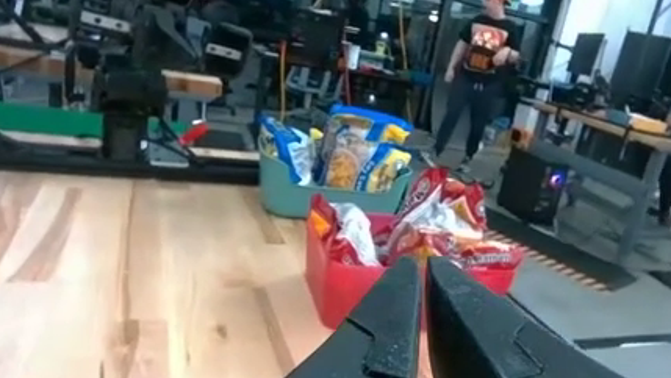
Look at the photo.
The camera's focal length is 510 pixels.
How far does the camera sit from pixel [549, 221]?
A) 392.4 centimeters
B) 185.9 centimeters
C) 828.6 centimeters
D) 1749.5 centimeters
A
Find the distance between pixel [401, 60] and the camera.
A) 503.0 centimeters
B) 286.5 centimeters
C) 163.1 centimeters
A
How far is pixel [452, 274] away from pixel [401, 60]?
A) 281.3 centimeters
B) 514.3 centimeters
B
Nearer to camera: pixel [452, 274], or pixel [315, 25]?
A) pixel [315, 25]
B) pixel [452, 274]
B
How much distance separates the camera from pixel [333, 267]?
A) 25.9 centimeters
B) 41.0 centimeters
B
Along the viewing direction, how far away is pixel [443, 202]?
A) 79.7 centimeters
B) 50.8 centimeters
B
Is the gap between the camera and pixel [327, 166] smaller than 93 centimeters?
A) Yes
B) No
A
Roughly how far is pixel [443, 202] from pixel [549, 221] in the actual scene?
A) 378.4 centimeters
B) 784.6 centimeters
A
